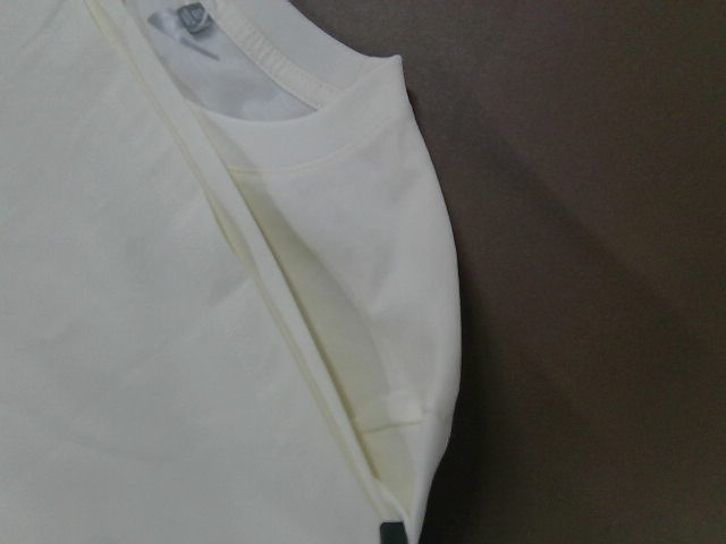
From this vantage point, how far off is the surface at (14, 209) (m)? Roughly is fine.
around 0.25 m
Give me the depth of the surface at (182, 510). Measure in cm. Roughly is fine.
around 22 cm
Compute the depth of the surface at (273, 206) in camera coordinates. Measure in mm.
around 216 mm
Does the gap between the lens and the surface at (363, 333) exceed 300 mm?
no
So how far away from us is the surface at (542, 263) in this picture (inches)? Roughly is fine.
around 8 in
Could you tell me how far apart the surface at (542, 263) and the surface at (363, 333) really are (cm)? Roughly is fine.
around 7 cm
